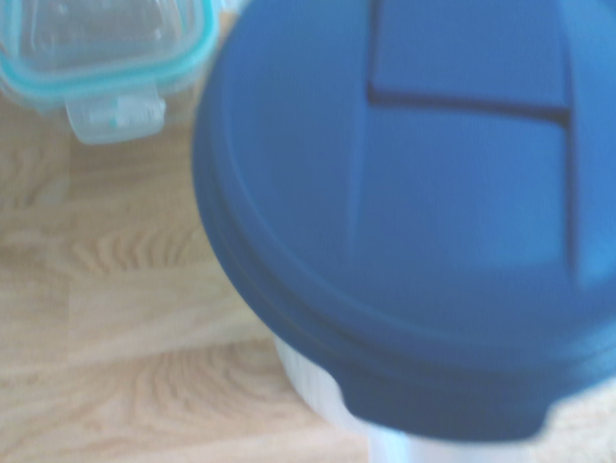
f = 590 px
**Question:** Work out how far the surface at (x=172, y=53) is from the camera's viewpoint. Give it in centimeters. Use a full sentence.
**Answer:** In this image, the depth of the surface at (x=172, y=53) is roughly 32.5 cm.

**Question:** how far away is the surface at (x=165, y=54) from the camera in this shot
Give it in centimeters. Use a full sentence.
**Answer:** The camera is separated from the surface at (x=165, y=54) by 32.6 cm.

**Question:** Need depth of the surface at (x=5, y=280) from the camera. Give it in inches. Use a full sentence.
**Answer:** Relative to the camera, the surface at (x=5, y=280) sits at a depth of 13.5 in.

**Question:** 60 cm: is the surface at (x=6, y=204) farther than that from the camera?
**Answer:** No.

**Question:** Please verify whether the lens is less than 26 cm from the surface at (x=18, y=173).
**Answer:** No.

